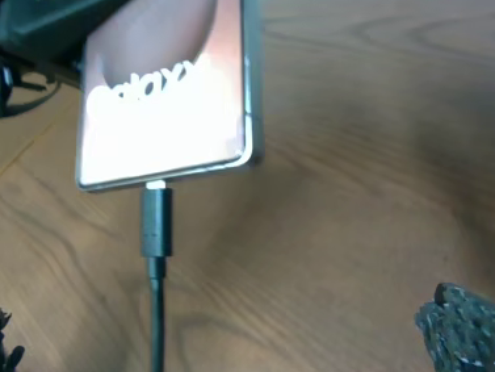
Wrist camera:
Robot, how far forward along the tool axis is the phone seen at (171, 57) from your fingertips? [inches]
The phone seen at (171, 57): 3.0in.

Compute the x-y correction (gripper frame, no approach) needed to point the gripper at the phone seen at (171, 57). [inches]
It's 0.4in to the left and 1.9in up.

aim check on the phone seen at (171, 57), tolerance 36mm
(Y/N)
N.

